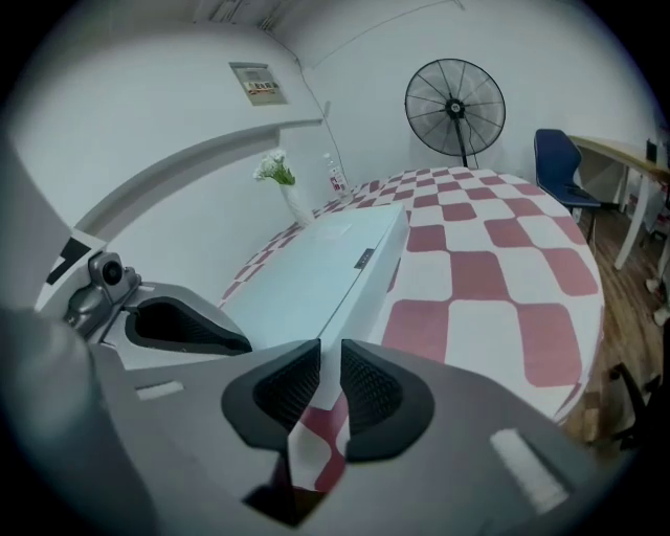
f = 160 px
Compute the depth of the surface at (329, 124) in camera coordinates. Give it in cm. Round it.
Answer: approx. 142 cm
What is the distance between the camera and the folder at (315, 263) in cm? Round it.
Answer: approx. 20 cm
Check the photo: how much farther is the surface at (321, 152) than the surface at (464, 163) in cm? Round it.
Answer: approx. 51 cm
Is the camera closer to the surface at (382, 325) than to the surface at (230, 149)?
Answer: yes
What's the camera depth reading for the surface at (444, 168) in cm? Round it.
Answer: approx. 51 cm
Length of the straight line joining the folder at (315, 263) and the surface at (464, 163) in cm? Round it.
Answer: approx. 158 cm
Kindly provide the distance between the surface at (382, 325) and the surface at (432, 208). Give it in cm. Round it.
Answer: approx. 29 cm
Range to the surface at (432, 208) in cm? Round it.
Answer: approx. 31 cm
